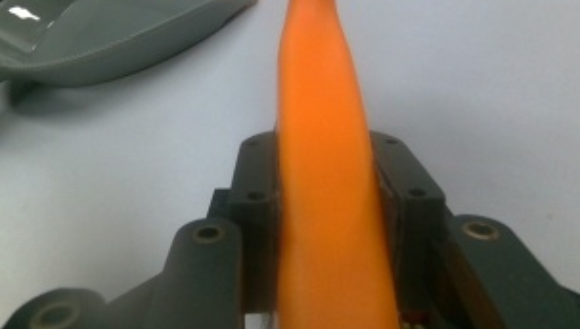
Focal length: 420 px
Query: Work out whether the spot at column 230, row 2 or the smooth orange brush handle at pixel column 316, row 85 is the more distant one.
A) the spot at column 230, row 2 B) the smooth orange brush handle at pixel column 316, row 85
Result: A
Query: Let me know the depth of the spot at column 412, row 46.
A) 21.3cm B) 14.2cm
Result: A
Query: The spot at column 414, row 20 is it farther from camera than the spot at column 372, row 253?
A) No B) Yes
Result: B
